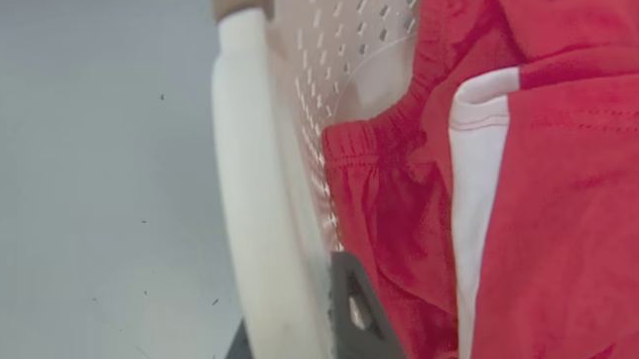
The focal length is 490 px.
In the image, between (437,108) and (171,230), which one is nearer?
(437,108)

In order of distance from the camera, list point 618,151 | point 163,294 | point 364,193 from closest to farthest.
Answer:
1. point 618,151
2. point 364,193
3. point 163,294

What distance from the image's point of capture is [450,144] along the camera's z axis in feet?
0.509

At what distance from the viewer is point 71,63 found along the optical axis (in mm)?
274

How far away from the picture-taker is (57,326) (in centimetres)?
27.0

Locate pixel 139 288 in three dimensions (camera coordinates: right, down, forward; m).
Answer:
(-0.101, 0.061, 0.268)

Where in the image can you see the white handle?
(256,151)

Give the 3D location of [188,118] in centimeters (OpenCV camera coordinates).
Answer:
(-7.3, -3.4, 26.8)

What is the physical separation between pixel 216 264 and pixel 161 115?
88 mm

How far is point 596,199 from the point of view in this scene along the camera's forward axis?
14.3cm

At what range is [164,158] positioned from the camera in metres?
0.269

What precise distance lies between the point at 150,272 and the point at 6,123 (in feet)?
0.395

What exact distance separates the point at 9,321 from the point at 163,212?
11.1cm

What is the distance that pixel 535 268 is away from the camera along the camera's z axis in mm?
149

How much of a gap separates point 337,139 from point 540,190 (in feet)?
0.230

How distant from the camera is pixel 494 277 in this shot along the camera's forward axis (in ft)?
0.504

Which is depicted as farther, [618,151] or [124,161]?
[124,161]

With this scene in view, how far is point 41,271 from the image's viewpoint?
272 millimetres
